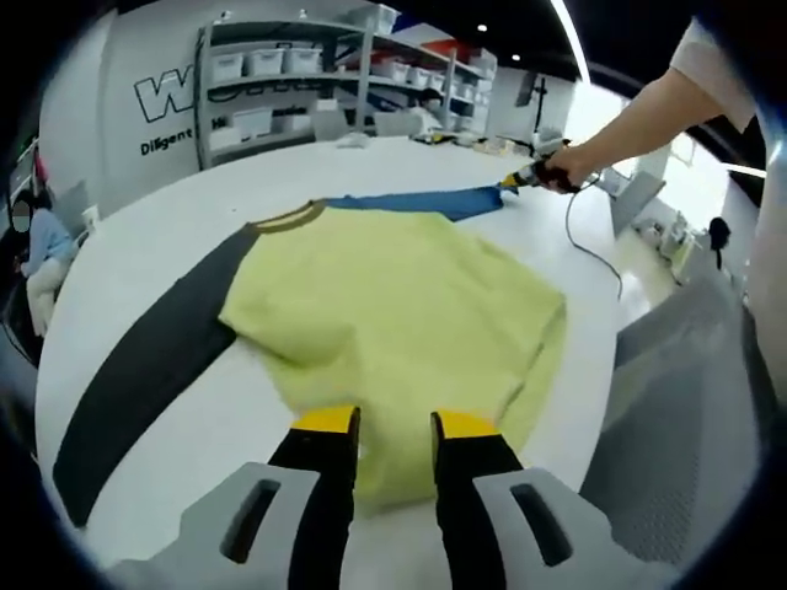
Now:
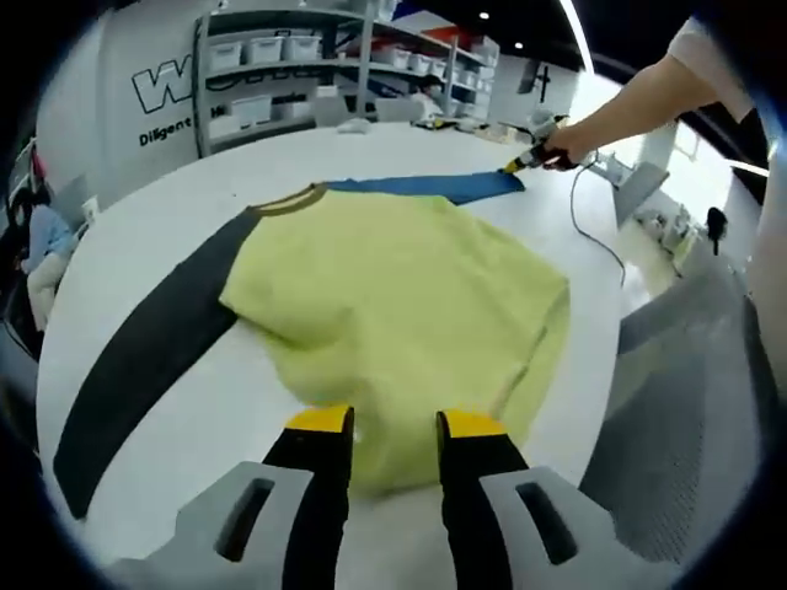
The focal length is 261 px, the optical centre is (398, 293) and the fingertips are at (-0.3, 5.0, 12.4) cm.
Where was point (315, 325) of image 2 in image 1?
[314, 343]
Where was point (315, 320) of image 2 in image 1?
[314, 339]
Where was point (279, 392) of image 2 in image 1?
[278, 409]
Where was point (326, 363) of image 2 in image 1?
[325, 381]
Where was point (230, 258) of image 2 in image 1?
[229, 276]
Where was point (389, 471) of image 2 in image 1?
[388, 486]
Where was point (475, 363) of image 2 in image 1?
[472, 379]
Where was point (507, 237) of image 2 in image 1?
[503, 254]
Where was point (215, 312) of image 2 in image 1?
[215, 330]
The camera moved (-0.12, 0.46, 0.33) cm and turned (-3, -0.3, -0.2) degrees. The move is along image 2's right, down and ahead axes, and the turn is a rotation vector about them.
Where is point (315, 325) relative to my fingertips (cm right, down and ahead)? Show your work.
Same point in image 1: (314, 343)
Lens distortion: small
Corrected for the turn = (314, 343) rotated by (3, 0.3, 0.2) degrees = (316, 329)
Shift in y = 329 - 325 = 4 px, too small to triangulate
Depth by eye: about 17.6 cm
Right of the camera: about -5.8 cm
Down from the camera: about 2.2 cm
From the fingertips = (right, down, depth) - fingertips = (-5.8, 2.2, 17.6) - (-0.3, 5.0, 12.4) = (-5.5, -2.8, 5.2) cm
Between the fingers? no
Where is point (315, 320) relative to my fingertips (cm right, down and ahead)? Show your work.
Same point in image 1: (314, 339)
Lens distortion: small
Corrected for the turn = (314, 339) rotated by (3, 0.3, 0.2) degrees = (316, 325)
Shift in y = 325 - 320 = 5 px, too small to triangulate
Depth by eye: about 17.7 cm
Right of the camera: about -5.9 cm
Down from the camera: about 1.9 cm
From the fingertips = (right, down, depth) - fingertips = (-5.9, 1.9, 17.7) - (-0.3, 5.0, 12.4) = (-5.6, -3.1, 5.3) cm
Between the fingers? no
